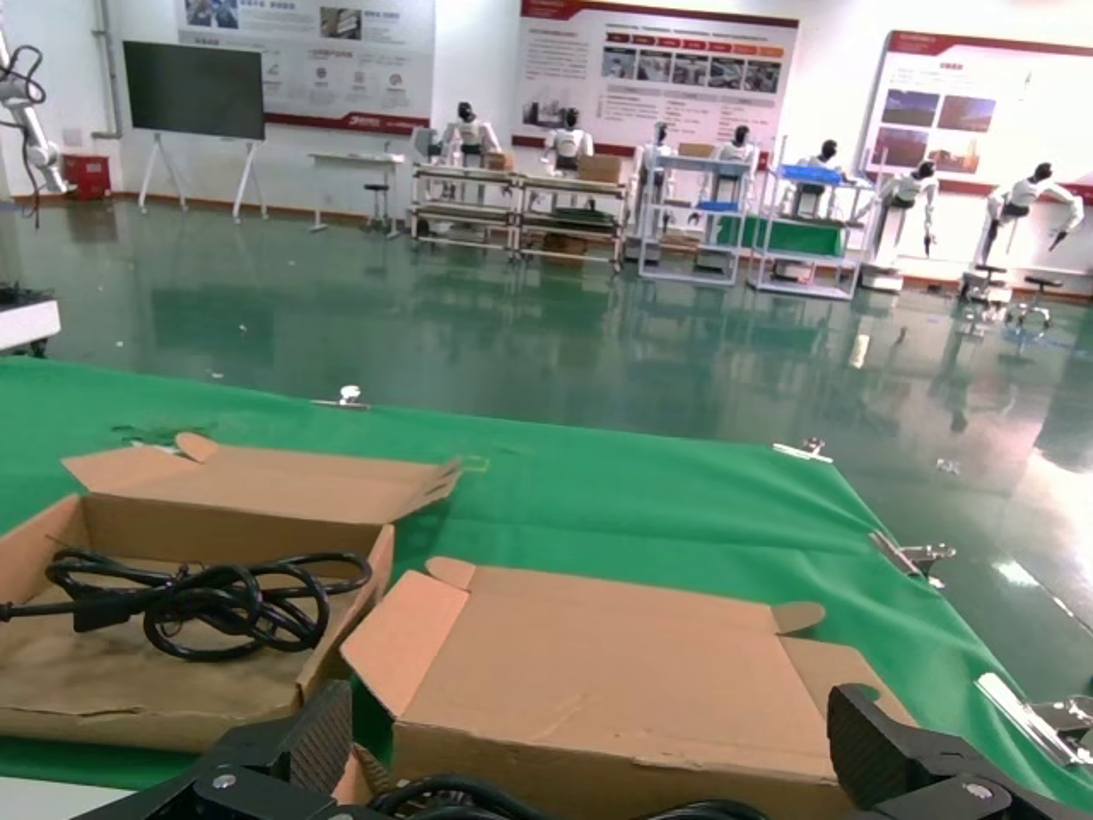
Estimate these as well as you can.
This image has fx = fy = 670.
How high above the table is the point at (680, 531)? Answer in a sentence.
It's 0 mm up.

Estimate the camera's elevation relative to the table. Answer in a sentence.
It's 314 mm up.

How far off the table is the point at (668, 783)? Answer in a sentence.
Its height is 37 mm.

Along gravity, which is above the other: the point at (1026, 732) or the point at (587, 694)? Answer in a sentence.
The point at (587, 694) is higher.

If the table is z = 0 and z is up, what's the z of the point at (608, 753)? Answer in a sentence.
It's 46 mm up.

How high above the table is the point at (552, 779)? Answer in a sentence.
It's 33 mm up.

